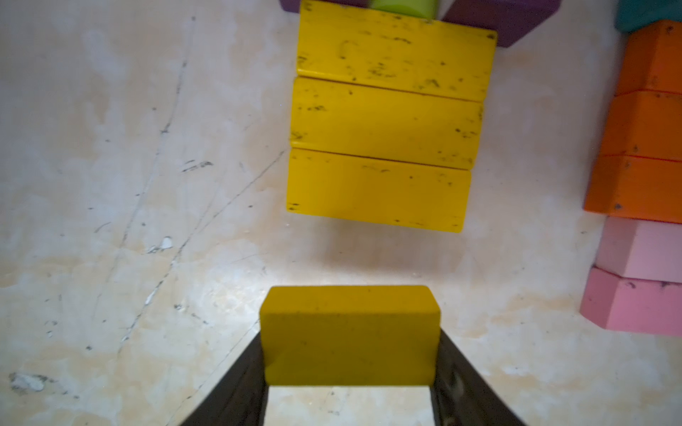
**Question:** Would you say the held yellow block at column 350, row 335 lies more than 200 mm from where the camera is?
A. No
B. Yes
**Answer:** A

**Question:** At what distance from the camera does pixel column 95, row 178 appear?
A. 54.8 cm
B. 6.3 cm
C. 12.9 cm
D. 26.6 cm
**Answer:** C

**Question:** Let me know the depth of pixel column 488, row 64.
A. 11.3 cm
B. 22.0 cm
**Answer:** A

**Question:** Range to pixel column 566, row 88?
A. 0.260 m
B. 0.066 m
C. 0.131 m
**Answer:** C

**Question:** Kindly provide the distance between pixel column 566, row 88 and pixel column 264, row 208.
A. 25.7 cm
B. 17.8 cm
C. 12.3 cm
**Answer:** B

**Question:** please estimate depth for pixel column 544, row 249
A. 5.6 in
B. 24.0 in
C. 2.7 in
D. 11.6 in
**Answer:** A

